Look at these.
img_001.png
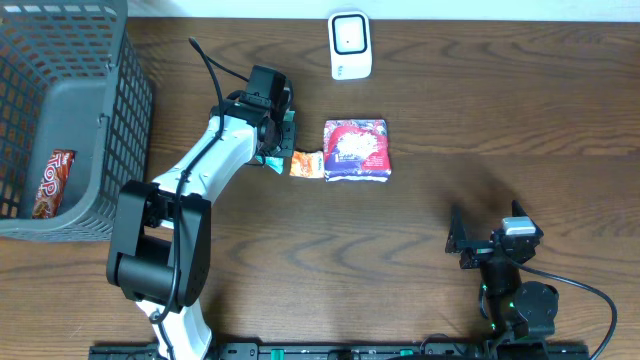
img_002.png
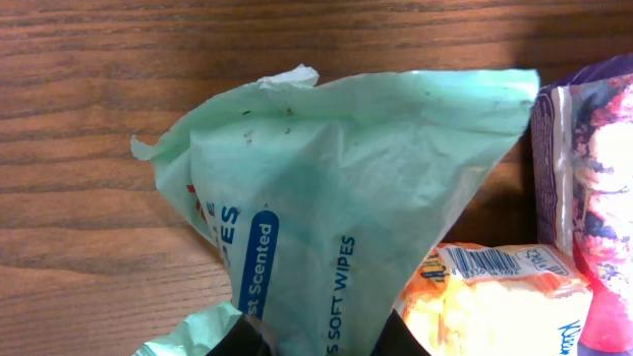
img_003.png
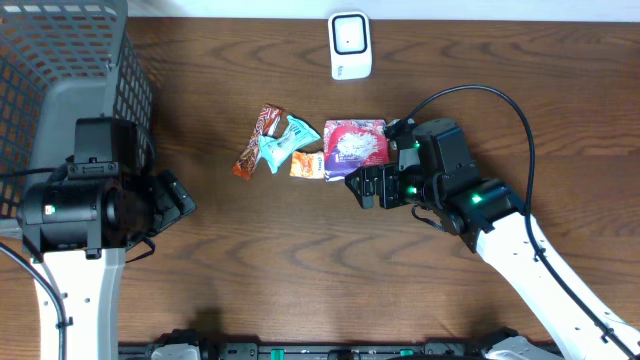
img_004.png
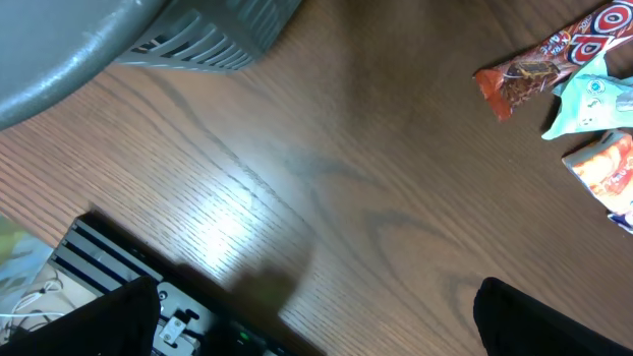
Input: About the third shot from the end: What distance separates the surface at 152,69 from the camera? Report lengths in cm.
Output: 12.9
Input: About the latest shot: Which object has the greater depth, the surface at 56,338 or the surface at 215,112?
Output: surface at 215,112
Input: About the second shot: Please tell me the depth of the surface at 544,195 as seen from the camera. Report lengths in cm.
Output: 12.8
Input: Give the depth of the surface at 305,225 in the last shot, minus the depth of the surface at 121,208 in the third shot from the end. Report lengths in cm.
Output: 20.9
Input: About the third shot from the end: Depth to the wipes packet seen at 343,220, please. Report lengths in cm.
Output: 7.2
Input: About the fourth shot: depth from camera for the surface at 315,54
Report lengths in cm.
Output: 31.6
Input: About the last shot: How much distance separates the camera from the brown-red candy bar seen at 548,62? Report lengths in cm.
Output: 29.7
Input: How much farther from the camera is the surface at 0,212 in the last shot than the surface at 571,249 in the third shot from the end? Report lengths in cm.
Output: 23.1
